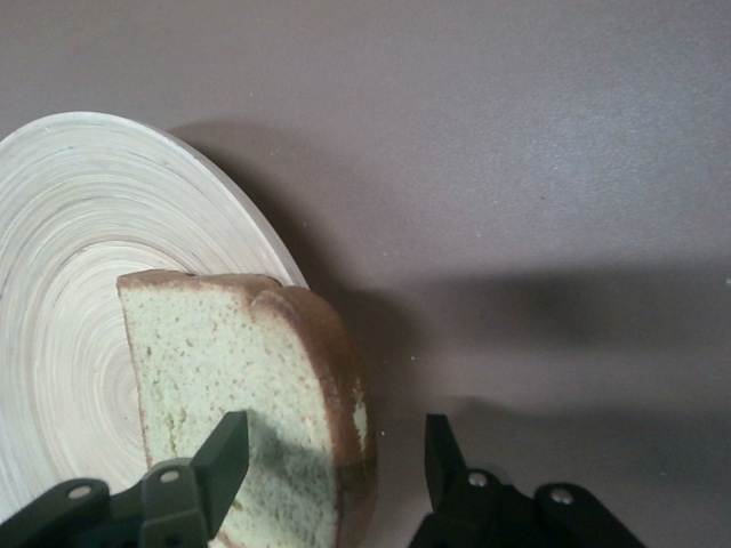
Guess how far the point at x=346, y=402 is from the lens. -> 13.2 cm
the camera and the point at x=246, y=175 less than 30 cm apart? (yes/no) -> yes
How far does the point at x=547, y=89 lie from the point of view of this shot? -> 15.5 cm
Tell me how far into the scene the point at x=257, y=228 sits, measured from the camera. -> 16.8 cm
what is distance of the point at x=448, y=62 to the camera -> 16.8 cm
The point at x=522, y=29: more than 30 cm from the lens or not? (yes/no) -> no
